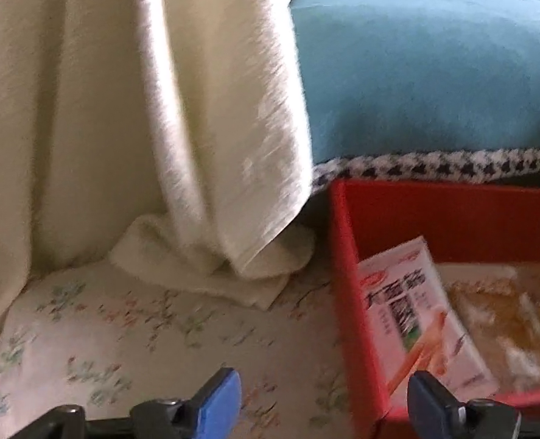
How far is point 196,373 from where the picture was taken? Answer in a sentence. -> Looking through the camera, point 196,373 is about 10.2 inches away.
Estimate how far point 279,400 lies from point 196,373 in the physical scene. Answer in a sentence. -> Point 196,373 and point 279,400 sit about 2.1 inches from each other.
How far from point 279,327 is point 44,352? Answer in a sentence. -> The Euclidean distance from point 44,352 to point 279,327 measures 6.4 inches.
